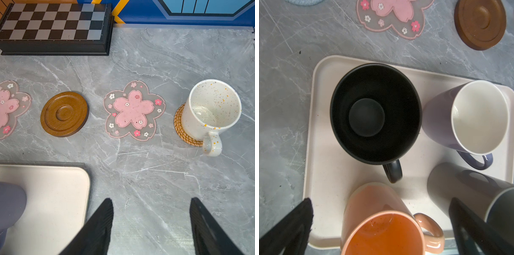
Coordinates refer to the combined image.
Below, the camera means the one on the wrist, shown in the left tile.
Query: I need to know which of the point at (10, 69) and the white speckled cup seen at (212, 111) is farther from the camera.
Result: point at (10, 69)
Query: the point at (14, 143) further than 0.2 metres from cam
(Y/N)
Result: Y
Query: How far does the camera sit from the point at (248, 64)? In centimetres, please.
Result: 34.4
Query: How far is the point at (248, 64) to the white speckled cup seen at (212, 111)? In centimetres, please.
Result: 19.7
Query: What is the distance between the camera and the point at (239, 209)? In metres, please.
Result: 0.249
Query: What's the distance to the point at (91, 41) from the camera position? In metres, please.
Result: 0.400
